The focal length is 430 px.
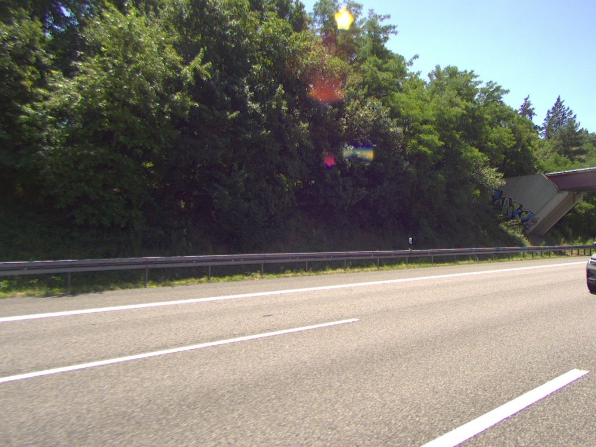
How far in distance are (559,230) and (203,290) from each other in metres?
39.7

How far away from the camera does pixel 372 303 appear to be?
9197 mm

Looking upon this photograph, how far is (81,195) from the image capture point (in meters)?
18.6

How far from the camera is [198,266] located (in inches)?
668

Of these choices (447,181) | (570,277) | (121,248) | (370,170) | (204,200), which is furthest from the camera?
(447,181)

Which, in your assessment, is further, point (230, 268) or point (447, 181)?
point (447, 181)

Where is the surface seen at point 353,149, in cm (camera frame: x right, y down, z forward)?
(296, -376, 2294)

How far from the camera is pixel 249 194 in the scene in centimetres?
1935

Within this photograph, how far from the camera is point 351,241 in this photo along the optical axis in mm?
23204

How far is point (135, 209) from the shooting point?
17.2 metres

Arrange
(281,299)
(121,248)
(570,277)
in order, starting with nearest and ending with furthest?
(281,299)
(570,277)
(121,248)

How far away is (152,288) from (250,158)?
998 cm

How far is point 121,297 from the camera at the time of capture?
33.3 ft

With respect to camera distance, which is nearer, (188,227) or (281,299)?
(281,299)

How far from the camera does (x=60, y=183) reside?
51.7 feet

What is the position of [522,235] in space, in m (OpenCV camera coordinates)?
(18.82, 1.00, 34.90)

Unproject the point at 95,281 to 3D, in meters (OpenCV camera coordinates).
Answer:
(-6.25, 1.74, 13.96)

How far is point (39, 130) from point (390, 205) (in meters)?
18.0

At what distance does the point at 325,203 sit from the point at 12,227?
47.3ft

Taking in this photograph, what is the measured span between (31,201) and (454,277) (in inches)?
623

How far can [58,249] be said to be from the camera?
1507 centimetres

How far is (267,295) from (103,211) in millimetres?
9483
